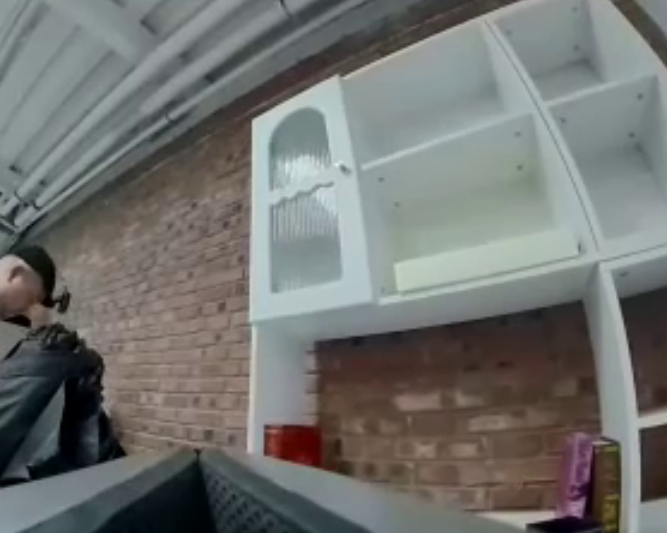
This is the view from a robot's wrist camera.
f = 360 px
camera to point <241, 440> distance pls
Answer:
about 44.0 in
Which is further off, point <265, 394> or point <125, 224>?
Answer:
point <125, 224>
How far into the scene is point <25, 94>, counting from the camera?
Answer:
about 67.7 in
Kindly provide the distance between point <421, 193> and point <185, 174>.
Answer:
about 50.1 in
